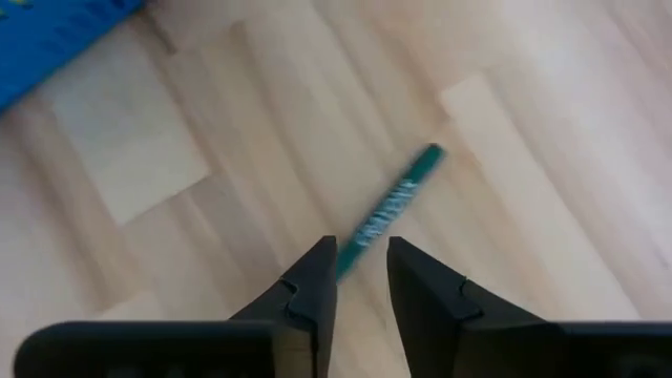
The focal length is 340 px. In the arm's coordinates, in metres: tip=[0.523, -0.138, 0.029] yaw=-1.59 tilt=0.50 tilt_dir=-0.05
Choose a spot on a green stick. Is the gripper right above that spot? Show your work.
Green stick: at (391, 206)
Where the gripper would land: (358, 247)
Gap right in the image ≈ 0.013 m
Gap up in the image ≈ 0.016 m
Image right, in the arm's axes = (cos(yaw), sin(yaw)) = (cos(-1.59), sin(-1.59)) = (-0.019, -1.000)
Image up, in the arm's axes = (-sin(yaw), cos(yaw)) = (1.000, -0.019)
Move = gap right · image right + gap up · image up = 0.013 · (-0.019, -1.000) + 0.016 · (1.000, -0.019) = (0.016, -0.013) m
Goal = tip + move = (0.523, -0.138) + (0.016, -0.013) = (0.539, -0.151) m
Distance to move = √(0.016² + (-0.013)²) = 0.021 m
Lined up (within 0.02 m)? 0.021 ≥ 0.02, so no
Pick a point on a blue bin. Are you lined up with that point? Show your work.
Blue bin: at (49, 27)
Where the gripper would land: (358, 247)
Gap right in the image ≈ -0.101 m
Gap up in the image ≈ 0.070 m
Image right, in the arm's axes = (cos(yaw), sin(yaw)) = (cos(-1.59), sin(-1.59)) = (-0.019, -1.000)
Image up, in the arm's axes = (-sin(yaw), cos(yaw)) = (1.000, -0.019)
Move = gap right · image right + gap up · image up = -0.101 · (-0.019, -1.000) + 0.070 · (1.000, -0.019) = (0.072, 0.100) m
Goal = tip + move = (0.523, -0.138) + (0.072, 0.100) = (0.595, -0.038) m
Distance to move = √(0.072² + 0.100²) = 0.123 m
Lined up (within 0.02 m)? 0.123 ≥ 0.02, so no
